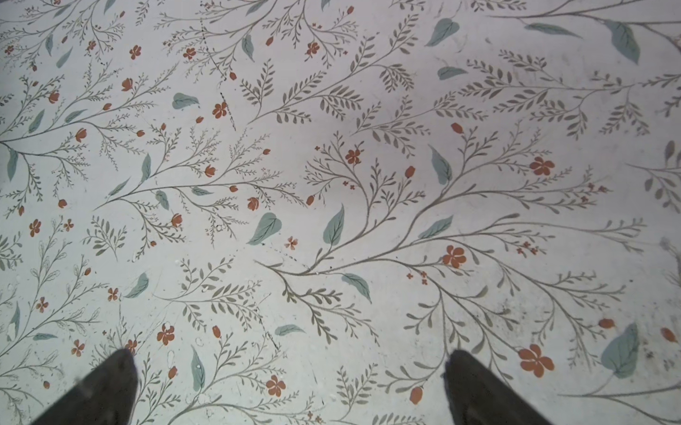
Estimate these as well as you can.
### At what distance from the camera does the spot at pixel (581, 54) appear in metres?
0.276m

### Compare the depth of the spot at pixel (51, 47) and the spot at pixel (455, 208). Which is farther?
the spot at pixel (51, 47)

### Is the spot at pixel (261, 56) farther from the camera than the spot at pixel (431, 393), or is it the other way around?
the spot at pixel (261, 56)

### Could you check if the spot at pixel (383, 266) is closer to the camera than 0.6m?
yes

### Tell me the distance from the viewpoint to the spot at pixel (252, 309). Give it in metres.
0.262m

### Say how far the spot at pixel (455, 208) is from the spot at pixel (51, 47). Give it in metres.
0.506m

